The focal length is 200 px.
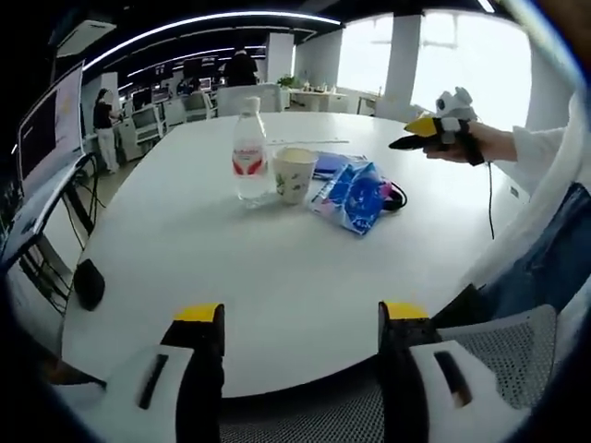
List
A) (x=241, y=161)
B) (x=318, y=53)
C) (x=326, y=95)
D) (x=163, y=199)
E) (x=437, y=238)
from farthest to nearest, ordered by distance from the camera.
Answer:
1. (x=318, y=53)
2. (x=326, y=95)
3. (x=163, y=199)
4. (x=437, y=238)
5. (x=241, y=161)

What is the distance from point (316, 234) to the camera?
0.924 ft

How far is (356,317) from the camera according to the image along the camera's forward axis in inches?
7.43

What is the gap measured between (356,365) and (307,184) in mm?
268

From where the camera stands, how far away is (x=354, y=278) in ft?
0.75

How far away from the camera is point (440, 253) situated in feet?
0.86

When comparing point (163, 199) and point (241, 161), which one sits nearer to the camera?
point (241, 161)

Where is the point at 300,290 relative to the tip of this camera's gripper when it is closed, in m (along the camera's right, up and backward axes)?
(0.001, -0.030, -0.088)

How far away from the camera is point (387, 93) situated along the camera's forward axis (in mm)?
2484

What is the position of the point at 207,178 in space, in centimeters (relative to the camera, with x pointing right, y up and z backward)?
(-21.1, 9.2, -39.3)

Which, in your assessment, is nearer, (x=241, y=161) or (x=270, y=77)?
(x=241, y=161)

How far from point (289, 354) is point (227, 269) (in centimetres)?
12.6

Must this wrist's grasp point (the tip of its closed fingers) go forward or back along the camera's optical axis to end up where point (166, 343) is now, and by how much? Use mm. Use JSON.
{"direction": "back", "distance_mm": 67}

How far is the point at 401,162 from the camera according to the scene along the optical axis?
0.54m

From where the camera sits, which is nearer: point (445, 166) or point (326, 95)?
point (445, 166)

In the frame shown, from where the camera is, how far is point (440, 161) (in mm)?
635

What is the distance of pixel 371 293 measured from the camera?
212 millimetres

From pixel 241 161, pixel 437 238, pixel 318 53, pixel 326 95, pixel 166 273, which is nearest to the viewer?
pixel 166 273

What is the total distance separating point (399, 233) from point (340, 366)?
0.23 m

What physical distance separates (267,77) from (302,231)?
18.086 feet

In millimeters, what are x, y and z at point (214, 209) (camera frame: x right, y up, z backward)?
(-150, 18, -312)

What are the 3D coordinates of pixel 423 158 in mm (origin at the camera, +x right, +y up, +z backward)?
(474, 239, -623)

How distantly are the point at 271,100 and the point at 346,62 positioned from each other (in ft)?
11.57

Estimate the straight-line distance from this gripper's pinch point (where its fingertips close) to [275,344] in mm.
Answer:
85

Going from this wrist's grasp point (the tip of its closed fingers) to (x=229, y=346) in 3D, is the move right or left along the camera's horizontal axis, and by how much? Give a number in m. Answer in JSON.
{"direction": "left", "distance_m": 0.069}

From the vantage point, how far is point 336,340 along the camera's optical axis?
0.552ft

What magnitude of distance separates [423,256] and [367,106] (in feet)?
10.54
